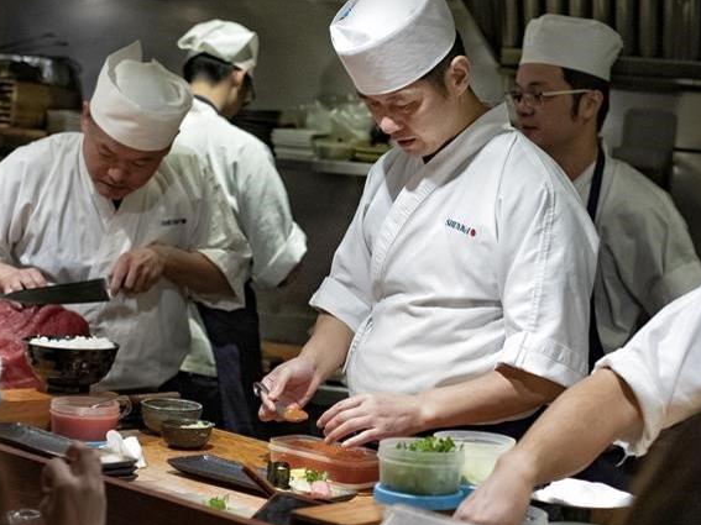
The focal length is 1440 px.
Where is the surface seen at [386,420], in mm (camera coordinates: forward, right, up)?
(2710, 67, -297)

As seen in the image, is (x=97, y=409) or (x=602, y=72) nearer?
(x=97, y=409)

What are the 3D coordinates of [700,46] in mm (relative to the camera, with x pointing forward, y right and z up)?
(5150, 1245, 770)

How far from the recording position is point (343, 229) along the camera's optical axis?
5933mm

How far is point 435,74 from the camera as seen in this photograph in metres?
3.03

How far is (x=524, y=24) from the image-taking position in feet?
17.1

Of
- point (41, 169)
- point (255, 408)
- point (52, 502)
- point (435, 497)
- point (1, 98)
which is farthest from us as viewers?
point (1, 98)

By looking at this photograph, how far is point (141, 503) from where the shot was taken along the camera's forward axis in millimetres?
2438

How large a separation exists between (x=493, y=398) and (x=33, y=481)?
2.94 feet

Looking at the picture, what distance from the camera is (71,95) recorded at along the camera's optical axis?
243 inches

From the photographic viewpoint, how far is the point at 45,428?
3.04m

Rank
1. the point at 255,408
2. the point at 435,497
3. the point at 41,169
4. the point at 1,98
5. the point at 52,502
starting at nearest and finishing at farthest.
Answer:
the point at 52,502 < the point at 435,497 < the point at 41,169 < the point at 255,408 < the point at 1,98

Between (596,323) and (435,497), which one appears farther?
(596,323)

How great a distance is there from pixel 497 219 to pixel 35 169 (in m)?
1.49

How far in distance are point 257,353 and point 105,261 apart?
0.89 metres

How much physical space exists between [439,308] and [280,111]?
2914mm

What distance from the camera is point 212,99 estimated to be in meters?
5.14

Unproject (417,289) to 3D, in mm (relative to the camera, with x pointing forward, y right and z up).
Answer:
(3113, 144, -59)

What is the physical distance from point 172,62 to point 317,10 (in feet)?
2.19

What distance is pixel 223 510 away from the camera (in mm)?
2368

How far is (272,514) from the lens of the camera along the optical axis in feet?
7.59

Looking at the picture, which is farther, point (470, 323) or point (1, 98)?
point (1, 98)

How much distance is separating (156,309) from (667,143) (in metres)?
2.34
